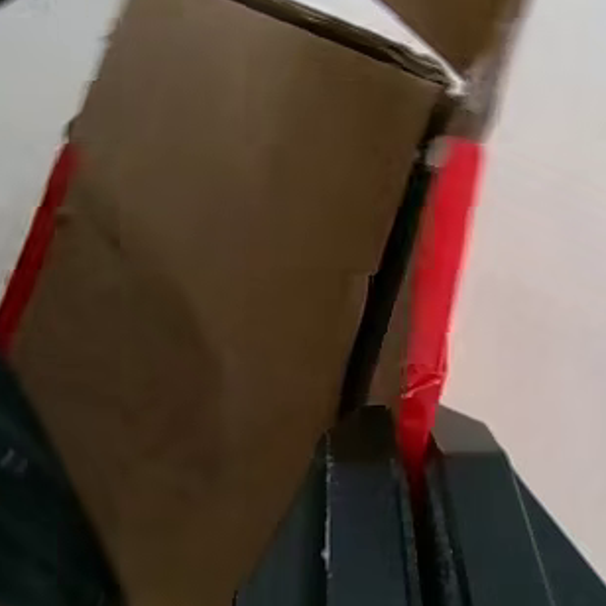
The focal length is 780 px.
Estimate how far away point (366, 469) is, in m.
0.073
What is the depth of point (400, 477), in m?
0.072
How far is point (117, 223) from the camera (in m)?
0.133
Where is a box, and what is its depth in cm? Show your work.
Location: (199, 305)
Edge pixels: (14, 277), (361, 395)
Size in pixels = sqrt((361 - 14)^2 + (395 - 277)^2) = 367 px
True size ≈ 6.4 cm
Distance = focal length * true size / size in pixels = 780 * 6.4 / 367 = 13.6 cm
